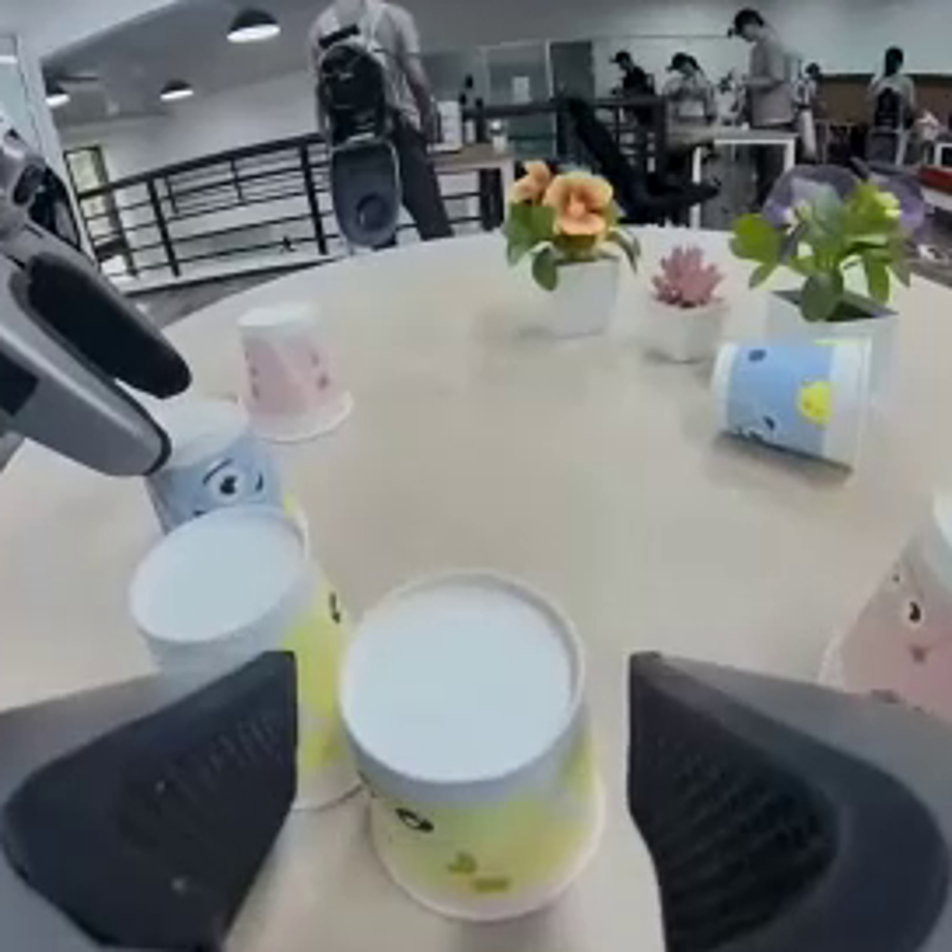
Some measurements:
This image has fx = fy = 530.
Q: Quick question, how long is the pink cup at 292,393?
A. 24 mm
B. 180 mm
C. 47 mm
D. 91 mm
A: D
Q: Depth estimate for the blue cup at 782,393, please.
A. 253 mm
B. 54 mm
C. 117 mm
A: A
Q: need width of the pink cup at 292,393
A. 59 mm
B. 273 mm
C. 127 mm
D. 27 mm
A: A
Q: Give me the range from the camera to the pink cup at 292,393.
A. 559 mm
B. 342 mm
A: B
